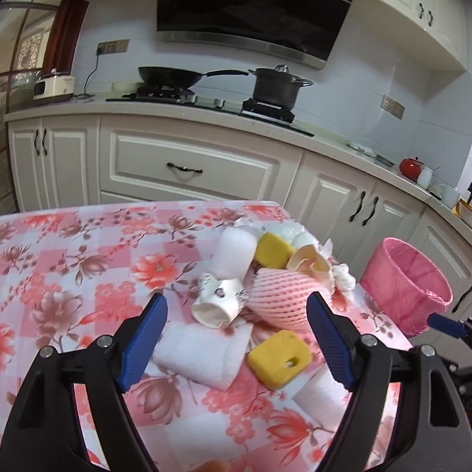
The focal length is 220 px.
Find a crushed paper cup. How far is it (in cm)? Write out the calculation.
Pixel: (218, 299)
Endpoints: (198, 295), (242, 308)
Size in pixels = sqrt((242 - 198)^2 + (308 - 295)^2) = 46 px
Physical size ≈ 5.4 cm
Distance from the camera = focal length * physical size / size in pixels = 220 * 5.4 / 46 = 25.8 cm
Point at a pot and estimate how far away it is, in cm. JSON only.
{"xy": [276, 89], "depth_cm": 73.7}
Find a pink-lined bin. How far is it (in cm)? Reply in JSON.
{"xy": [407, 286], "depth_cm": 32.5}
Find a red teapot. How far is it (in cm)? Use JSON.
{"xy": [411, 167], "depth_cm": 88.6}
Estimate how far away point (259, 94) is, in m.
0.770
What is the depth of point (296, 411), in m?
0.188
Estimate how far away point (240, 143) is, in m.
0.665
